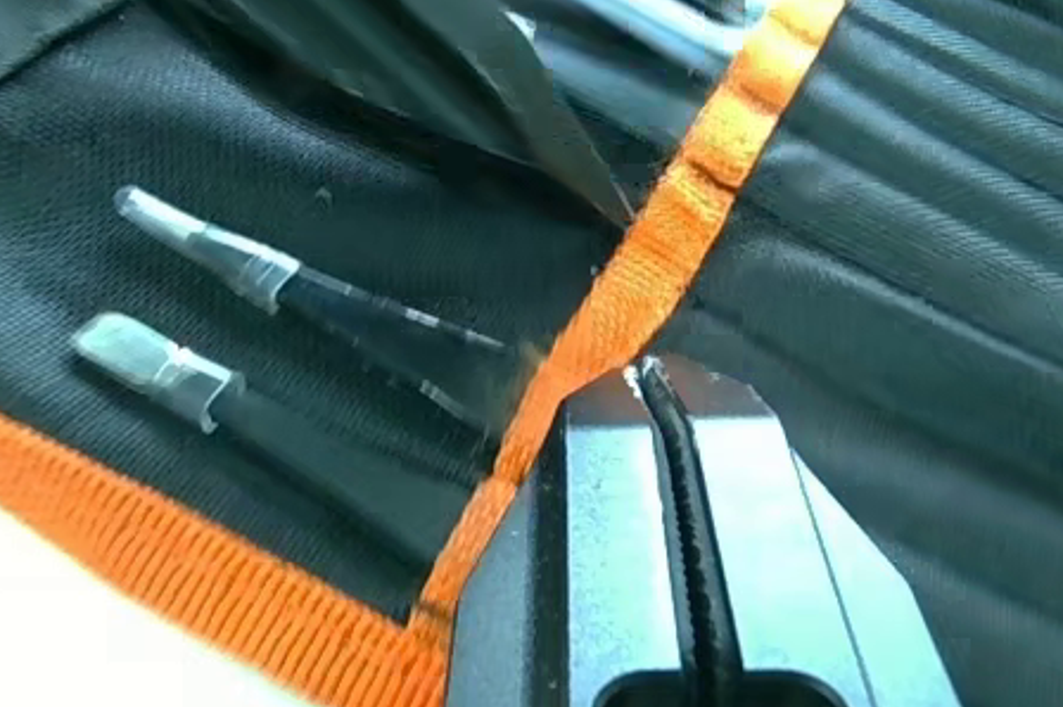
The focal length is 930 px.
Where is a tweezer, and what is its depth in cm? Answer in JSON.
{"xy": [461, 368], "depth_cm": 10.6}
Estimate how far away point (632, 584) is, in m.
0.063
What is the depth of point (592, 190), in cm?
11.6
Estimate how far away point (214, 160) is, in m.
0.114
